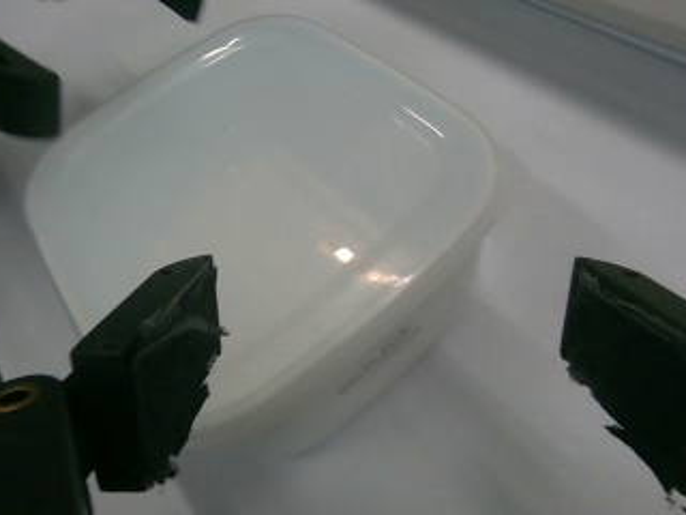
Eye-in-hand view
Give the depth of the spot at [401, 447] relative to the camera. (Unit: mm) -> 147 millimeters.
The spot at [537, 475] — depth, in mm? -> 135 millimeters.
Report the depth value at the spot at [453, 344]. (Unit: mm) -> 159 millimeters.
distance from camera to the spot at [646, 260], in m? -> 0.159 meters.
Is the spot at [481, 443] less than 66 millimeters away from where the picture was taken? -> No.
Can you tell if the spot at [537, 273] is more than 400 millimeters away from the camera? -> No.
